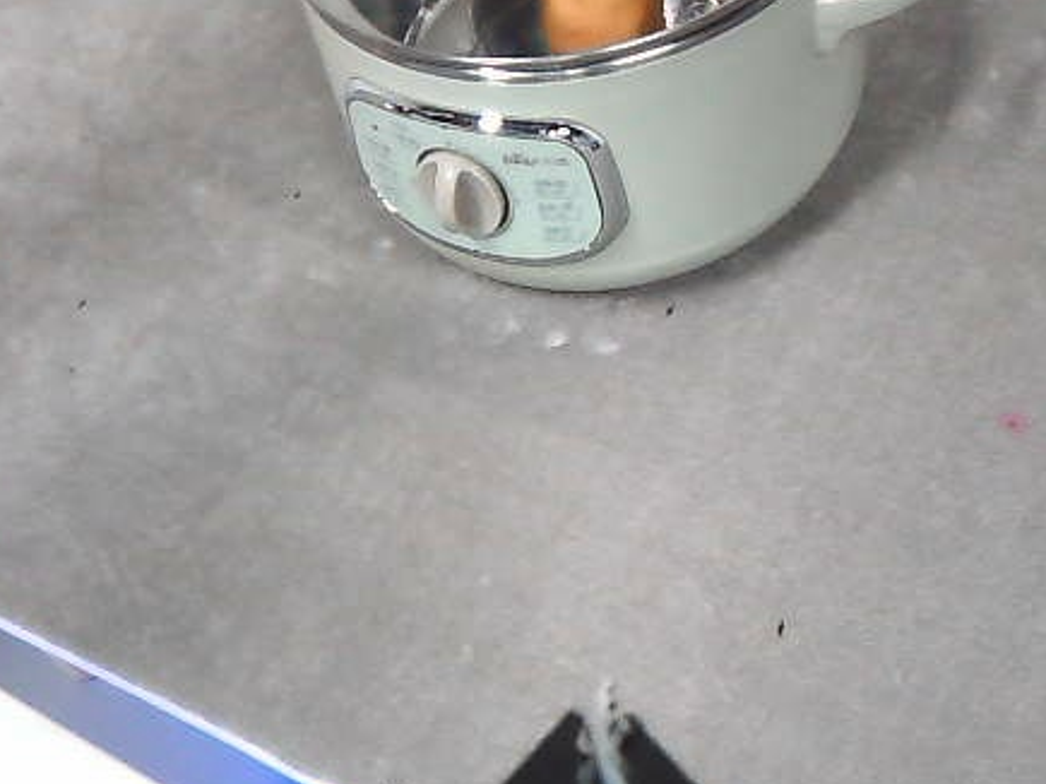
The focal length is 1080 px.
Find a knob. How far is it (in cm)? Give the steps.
Position in the image: (462, 193)
Opposite edges: (423, 155), (498, 230)
Span in the image = √((498 − 423)² + (230 − 155)²) = 106 px
Real span ≈ 4.0 cm
Depth = focal length × real span / span in the image = 1080 × 4.0 / 106 = 40.8 cm
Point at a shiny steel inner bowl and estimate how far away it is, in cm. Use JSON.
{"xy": [426, 10], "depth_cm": 53.2}
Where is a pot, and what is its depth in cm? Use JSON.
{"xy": [619, 167], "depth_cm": 42.1}
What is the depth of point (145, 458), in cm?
49.9
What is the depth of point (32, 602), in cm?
47.1
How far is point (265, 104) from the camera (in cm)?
60.2
